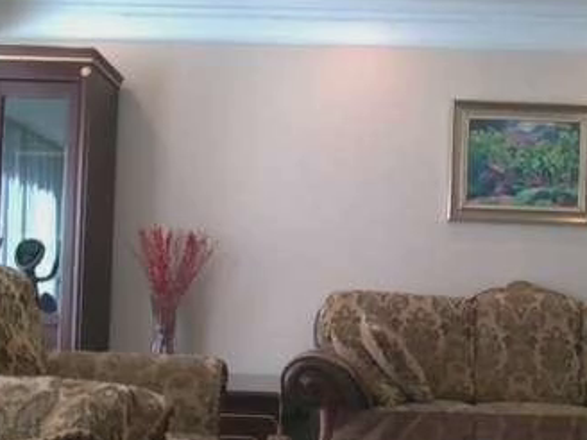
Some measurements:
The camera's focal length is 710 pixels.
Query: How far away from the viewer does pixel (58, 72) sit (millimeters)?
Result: 3337
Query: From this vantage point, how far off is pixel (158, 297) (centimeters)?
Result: 340.5
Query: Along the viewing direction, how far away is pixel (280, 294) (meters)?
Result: 3.537
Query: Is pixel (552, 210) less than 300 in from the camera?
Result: yes
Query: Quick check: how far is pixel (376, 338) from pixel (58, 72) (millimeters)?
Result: 1872
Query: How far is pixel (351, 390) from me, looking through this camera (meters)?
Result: 2.618
